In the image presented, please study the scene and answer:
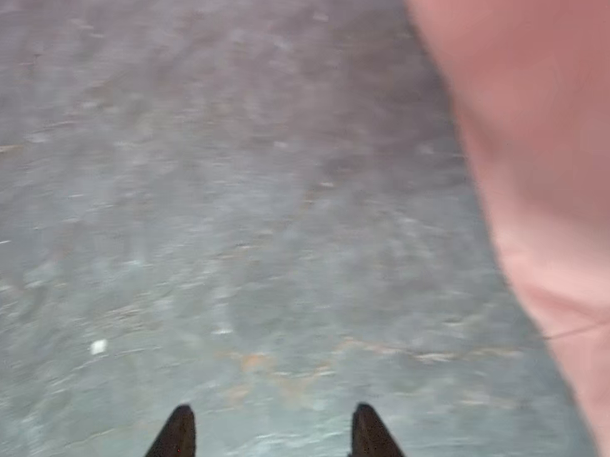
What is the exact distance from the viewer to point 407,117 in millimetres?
193

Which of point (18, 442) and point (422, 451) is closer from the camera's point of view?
point (422, 451)

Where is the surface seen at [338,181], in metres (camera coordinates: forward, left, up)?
(0.201, -0.015, 0.022)

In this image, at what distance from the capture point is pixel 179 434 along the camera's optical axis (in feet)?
0.277

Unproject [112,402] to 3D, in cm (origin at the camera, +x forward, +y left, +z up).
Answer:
(23.3, 10.8, -9.0)

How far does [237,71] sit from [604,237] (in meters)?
0.170

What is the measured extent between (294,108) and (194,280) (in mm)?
98

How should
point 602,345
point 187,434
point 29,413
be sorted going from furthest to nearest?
point 29,413 > point 602,345 > point 187,434

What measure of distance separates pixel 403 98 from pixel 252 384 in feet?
0.481

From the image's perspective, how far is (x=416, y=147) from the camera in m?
0.192

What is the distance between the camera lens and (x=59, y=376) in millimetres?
244

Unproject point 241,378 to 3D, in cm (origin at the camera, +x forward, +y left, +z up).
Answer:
(21.3, 3.3, -6.9)

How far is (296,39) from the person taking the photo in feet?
0.680

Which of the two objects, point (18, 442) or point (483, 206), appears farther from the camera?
point (18, 442)

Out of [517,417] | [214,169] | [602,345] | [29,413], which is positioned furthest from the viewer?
[29,413]

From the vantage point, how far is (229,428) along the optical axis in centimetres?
21.4

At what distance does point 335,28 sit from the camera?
0.663 feet

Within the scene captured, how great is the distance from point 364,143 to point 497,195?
61mm

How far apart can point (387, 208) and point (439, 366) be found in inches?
2.59

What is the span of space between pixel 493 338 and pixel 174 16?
0.723 feet

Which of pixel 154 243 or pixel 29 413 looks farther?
pixel 29 413

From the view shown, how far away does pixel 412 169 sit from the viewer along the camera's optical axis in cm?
19.2

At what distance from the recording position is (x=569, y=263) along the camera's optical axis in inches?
6.11
